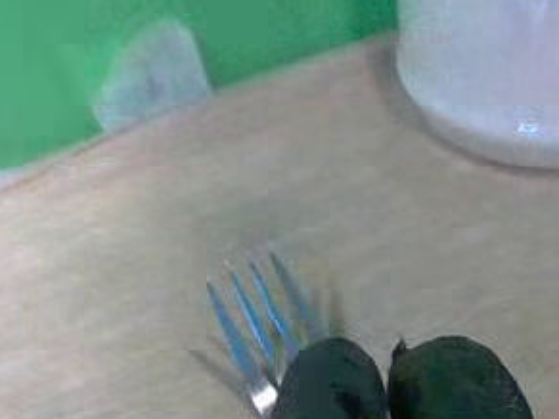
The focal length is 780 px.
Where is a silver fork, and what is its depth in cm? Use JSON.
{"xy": [280, 328], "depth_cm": 22.5}
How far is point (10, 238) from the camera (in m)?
0.269
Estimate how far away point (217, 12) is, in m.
0.275
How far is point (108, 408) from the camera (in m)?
0.213
